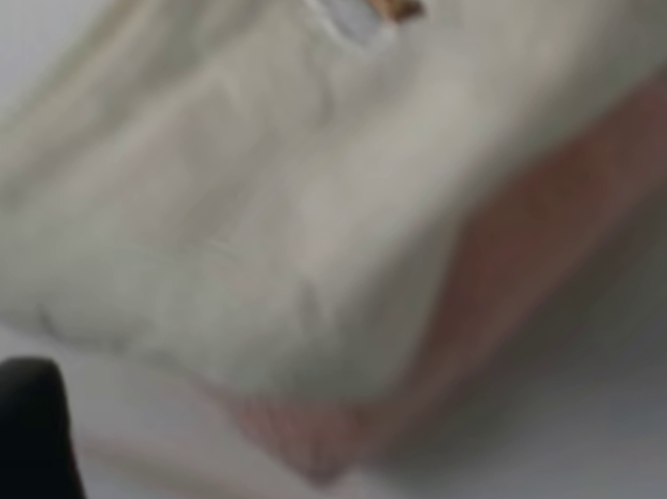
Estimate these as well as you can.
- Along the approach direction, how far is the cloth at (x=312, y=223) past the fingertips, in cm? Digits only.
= 12.8
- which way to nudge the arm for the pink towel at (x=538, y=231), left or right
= right
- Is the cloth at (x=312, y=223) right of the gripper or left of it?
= left
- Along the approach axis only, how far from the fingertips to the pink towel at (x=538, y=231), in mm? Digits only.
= 150
